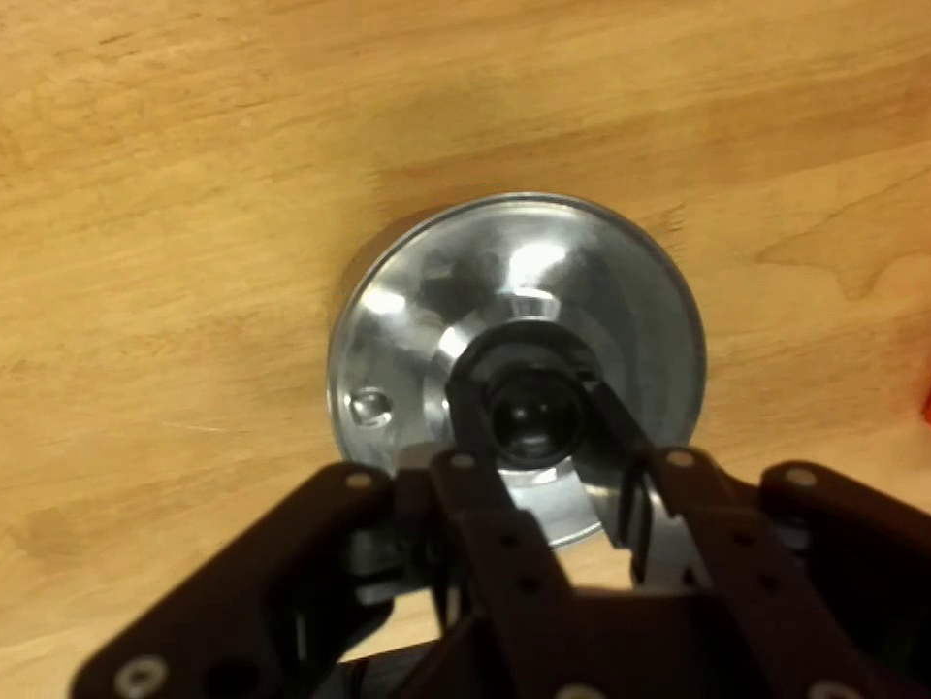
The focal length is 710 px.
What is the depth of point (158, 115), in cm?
27.8
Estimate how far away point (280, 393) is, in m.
0.335
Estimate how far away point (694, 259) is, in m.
0.328
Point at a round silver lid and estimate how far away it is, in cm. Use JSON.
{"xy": [513, 258], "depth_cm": 17.5}
